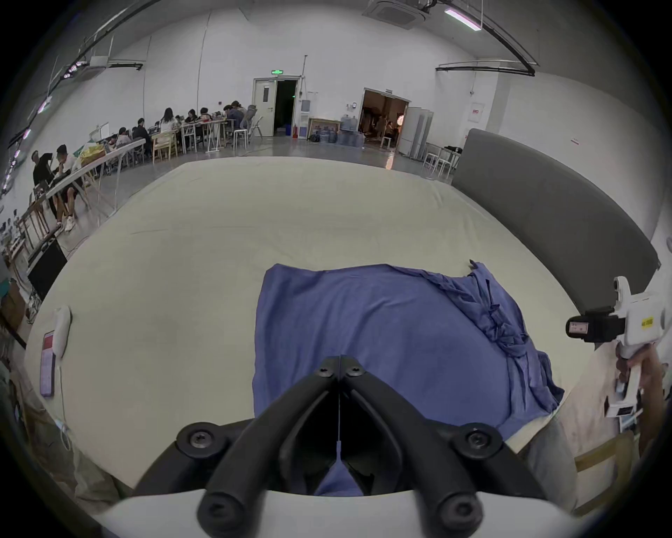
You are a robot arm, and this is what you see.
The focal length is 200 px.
Measured from the camera, is the blue long-sleeved shirt @ column 378, row 334 farther than point column 324, row 167? True or false? Answer: False.
which is deeper point column 320, row 279 or point column 233, row 404
Reply in plain English. Answer: Checking point column 320, row 279 against point column 233, row 404, the farther from the camera turns out to be point column 320, row 279.
Order point column 351, row 239 and point column 264, row 139 by distance to the camera: which is closest? Reply in plain English. Answer: Depth-wise, of point column 351, row 239 and point column 264, row 139, the nearer is point column 351, row 239.
Order point column 251, row 147 and point column 449, row 350 by distance to the camera: which is closest? Reply in plain English. Answer: Of point column 251, row 147 and point column 449, row 350, the camera is closer to point column 449, row 350.
How far apart, point to point, are point column 251, row 147 and point column 351, row 239? Reply in plain English. Answer: The 3D distance between point column 251, row 147 and point column 351, row 239 comes to 191.2 inches.
distance point column 264, row 139 and the blue long-sleeved shirt @ column 378, row 334
Reply in plain English. Answer: The estimated distance from the blue long-sleeved shirt @ column 378, row 334 to point column 264, row 139 is 263.5 inches.
